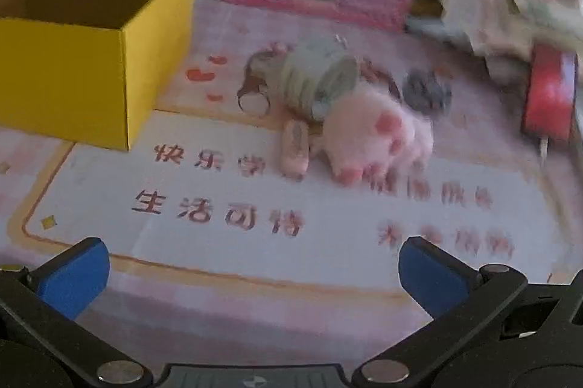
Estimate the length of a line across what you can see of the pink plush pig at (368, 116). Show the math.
True size ~ 8.4 cm
Endpoints: (357, 85), (388, 173)
Size in the image = sqrt((388 - 357)**2 + (173 - 85)**2) = 93 px
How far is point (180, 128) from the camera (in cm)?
43.7
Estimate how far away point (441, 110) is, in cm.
48.5
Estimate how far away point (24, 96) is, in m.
0.37
